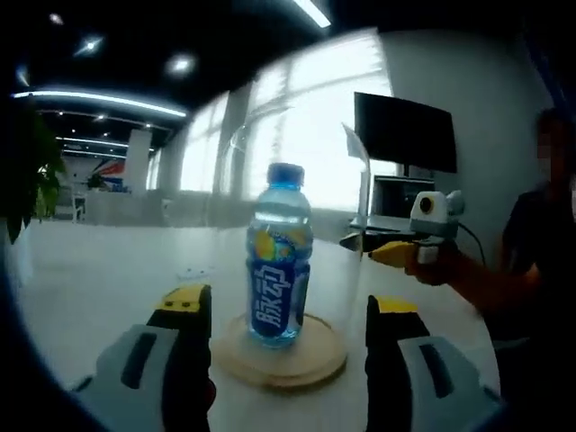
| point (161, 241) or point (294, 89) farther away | Point (294, 89). |
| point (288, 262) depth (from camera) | 6.7 in. |
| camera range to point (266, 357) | 6.5 in. |
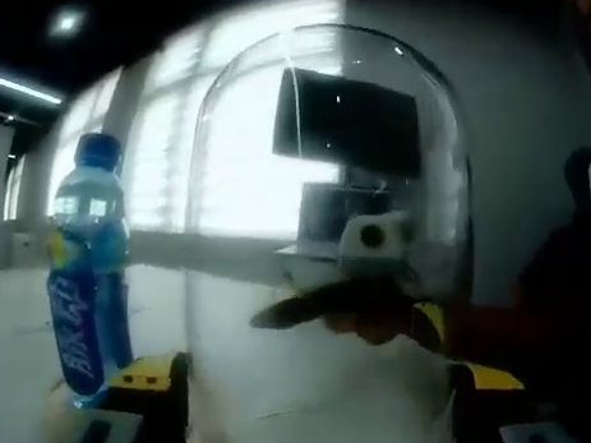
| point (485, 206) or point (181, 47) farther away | Point (181, 47). |
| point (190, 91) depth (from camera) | 66.0 in. |
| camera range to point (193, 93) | 65.6 in. |
